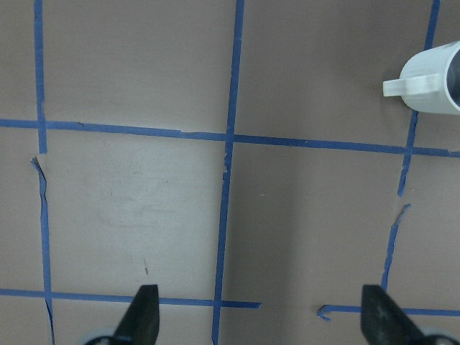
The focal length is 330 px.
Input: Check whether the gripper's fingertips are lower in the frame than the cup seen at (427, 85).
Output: Yes.
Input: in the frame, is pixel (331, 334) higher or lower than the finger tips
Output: Pixel (331, 334) is lower in the frame.
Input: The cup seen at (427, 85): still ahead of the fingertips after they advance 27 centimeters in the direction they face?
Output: no
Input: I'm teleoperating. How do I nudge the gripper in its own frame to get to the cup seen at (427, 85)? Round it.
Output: It's 19 centimeters to the right, 13 centimeters up and 20 centimeters forward in the gripper's frame.
